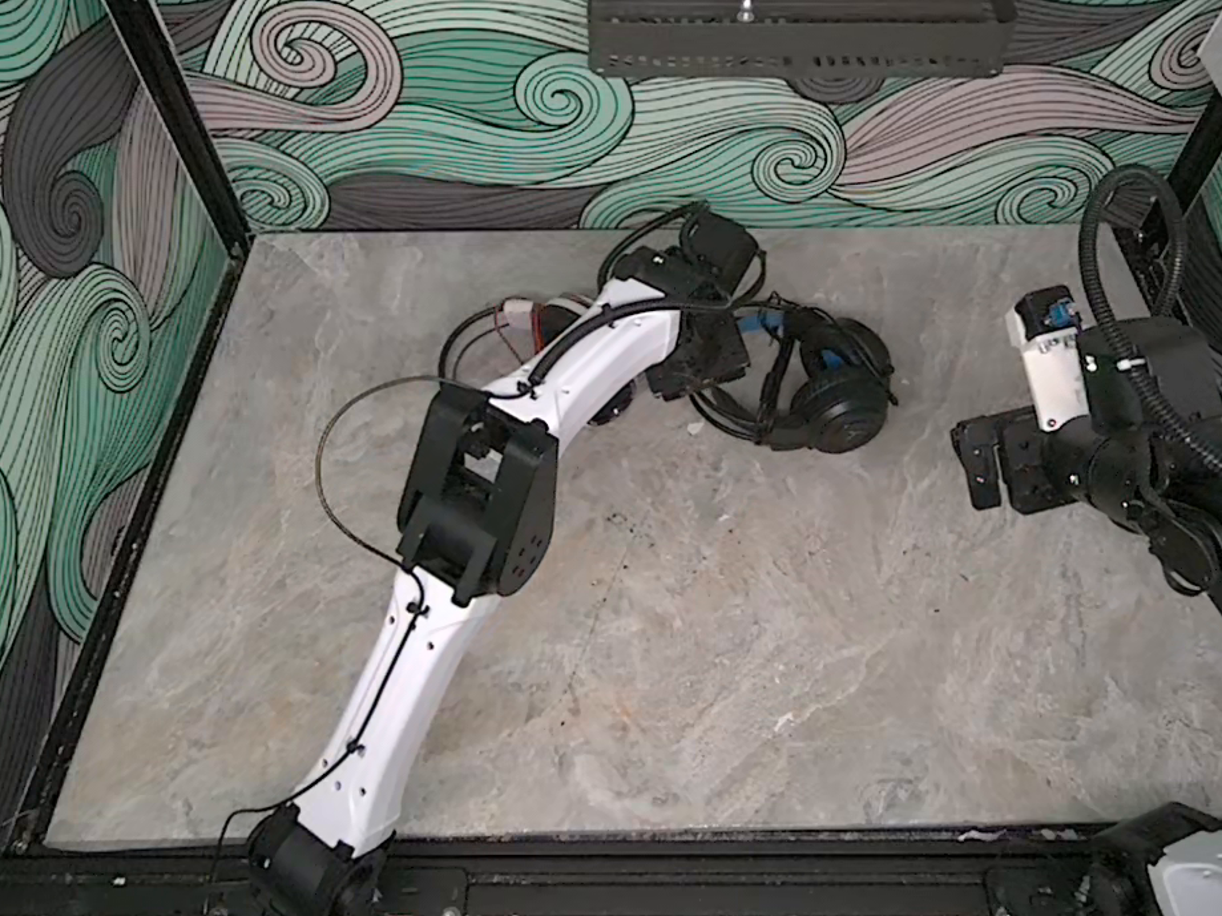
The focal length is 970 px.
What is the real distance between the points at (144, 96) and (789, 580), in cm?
87.5
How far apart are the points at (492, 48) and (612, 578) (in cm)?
59.7
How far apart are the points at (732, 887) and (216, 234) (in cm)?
96.6
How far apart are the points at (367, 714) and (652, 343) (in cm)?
32.7
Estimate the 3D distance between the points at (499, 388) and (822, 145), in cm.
68.2
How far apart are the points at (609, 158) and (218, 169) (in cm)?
48.7
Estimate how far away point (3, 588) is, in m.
0.840
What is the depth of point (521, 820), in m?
0.797
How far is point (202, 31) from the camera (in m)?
1.062
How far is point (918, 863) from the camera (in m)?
0.786
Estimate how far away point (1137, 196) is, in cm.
125.9
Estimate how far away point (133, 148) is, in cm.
105.8
